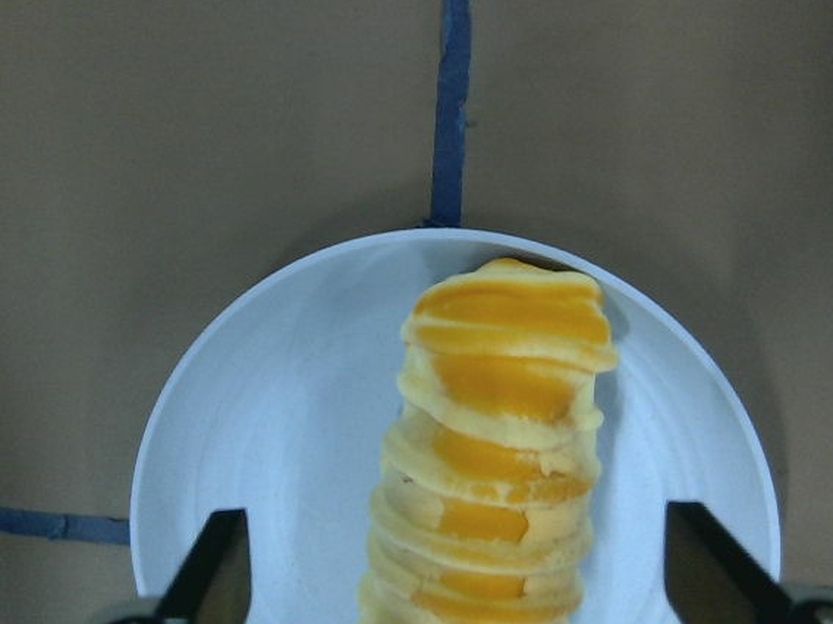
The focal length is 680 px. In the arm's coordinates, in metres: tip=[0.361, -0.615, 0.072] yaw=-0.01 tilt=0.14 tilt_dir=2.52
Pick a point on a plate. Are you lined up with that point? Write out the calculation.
Plate: pixel (273, 413)
Where the gripper would land: (456, 482)
Error right in the image ≈ -0.065 m
Error up in the image ≈ 0.008 m
Image right, in the arm's axes = (cos(yaw), sin(yaw)) = (cos(-0.01), sin(-0.01)) = (1.000, -0.010)
Image up, in the arm's axes = (-sin(yaw), cos(yaw)) = (0.010, 1.000)
Move = error right × image right + error up × image up = -0.065 × (1.000, -0.010) + 0.008 × (0.010, 1.000) = (-0.065, 0.009) m
Goal = tip + move = (0.361, -0.615) + (-0.065, 0.009) = (0.296, -0.606) m
Length of the move = √((-0.065)² + 0.009²) = 0.066 m
Lined up (within 0.02 m)? 0.066 ≥ 0.02, so no
